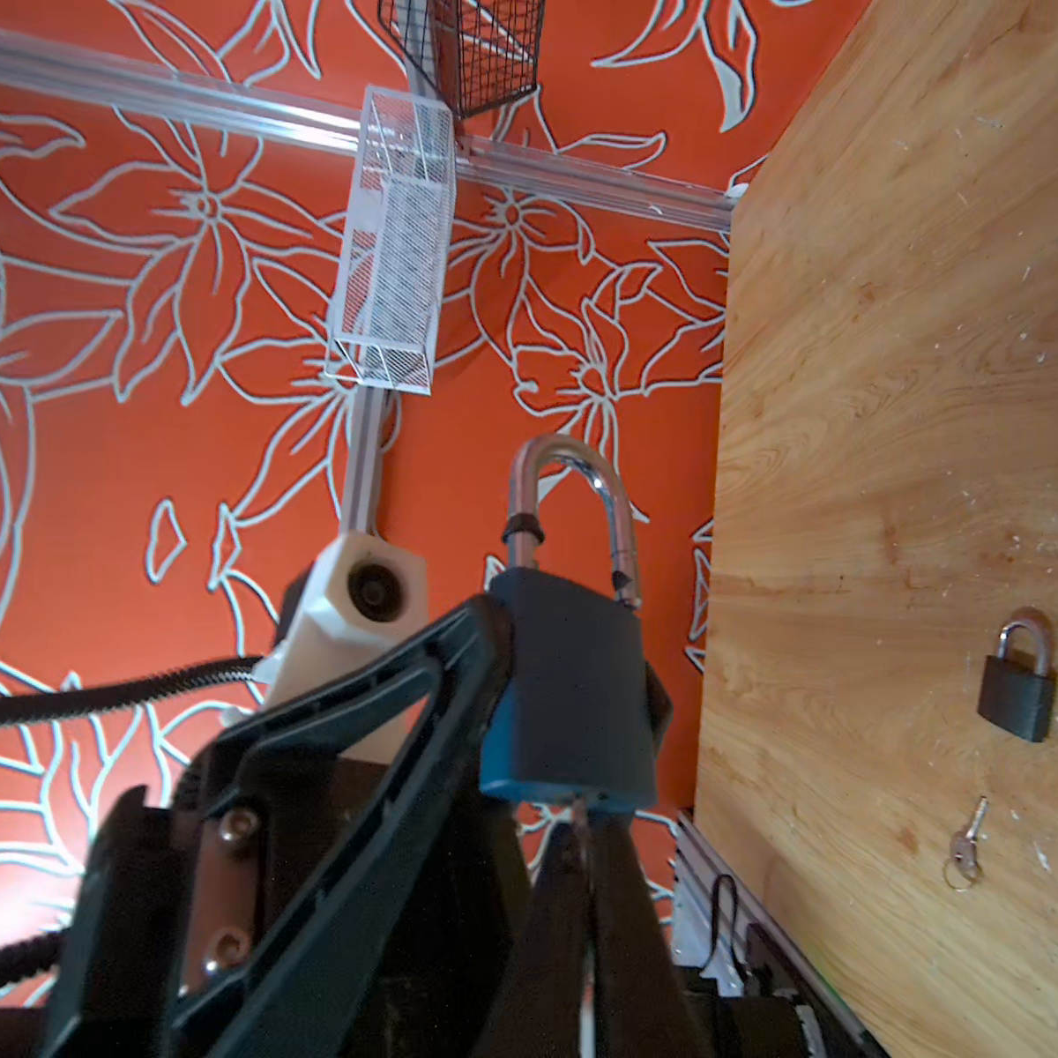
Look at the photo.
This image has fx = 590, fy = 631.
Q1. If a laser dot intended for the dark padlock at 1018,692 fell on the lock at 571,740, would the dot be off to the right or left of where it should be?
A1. left

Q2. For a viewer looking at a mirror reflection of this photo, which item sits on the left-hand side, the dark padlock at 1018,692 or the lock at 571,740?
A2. the dark padlock

